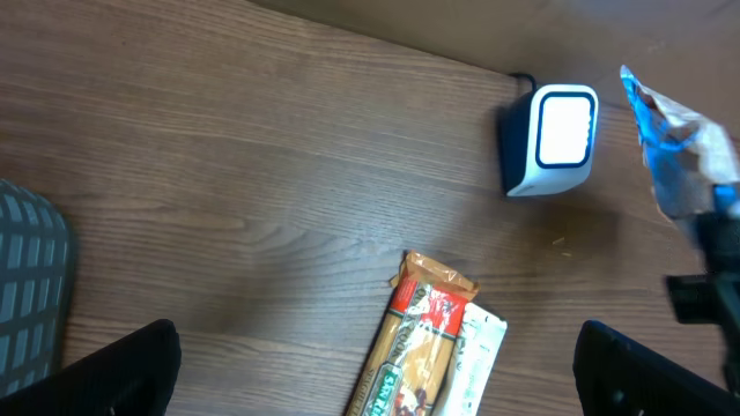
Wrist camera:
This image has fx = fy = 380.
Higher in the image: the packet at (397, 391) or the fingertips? the fingertips
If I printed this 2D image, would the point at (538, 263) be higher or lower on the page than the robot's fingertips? higher
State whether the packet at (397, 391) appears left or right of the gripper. right
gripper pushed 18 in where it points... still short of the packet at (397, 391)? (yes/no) no
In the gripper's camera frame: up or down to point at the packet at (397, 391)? down
